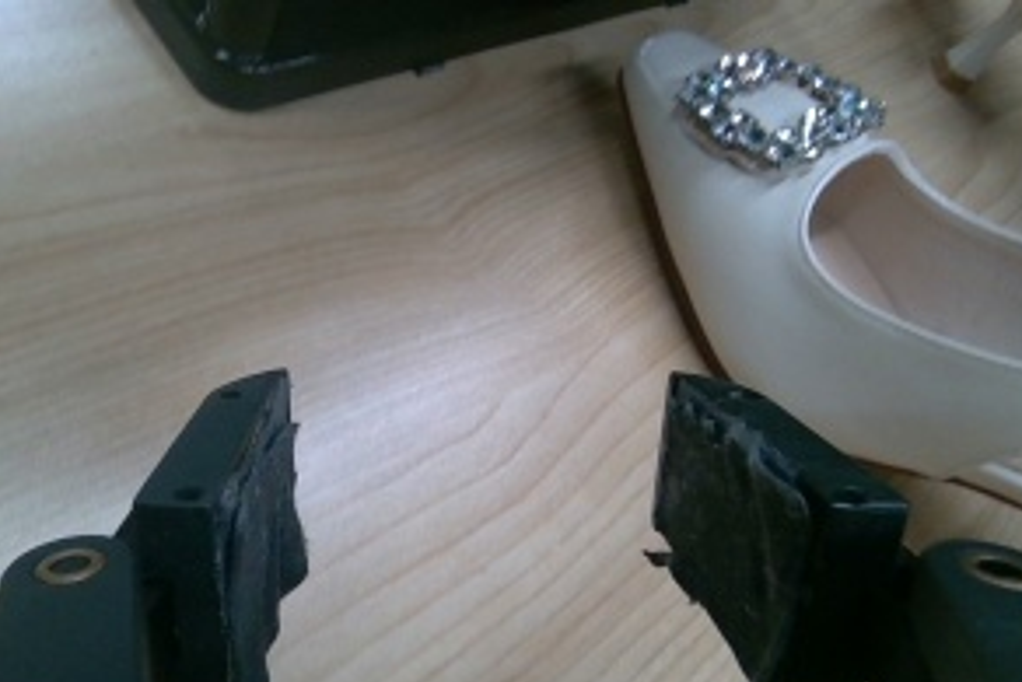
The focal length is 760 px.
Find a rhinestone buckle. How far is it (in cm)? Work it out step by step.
Pixel: (764, 148)
Endpoints: (697, 71), (836, 146)
Size in the image = √((836 − 697)² + (146 − 71)²) = 158 px
Actual size ≈ 4.2 cm
Depth = focal length × actual size / size in the image = 760 × 4.2 / 158 = 20.2 cm
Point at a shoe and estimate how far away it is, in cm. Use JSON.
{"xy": [894, 382], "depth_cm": 17.6}
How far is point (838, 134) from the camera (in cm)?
19.7
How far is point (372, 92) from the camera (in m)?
0.211
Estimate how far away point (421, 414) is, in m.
0.174
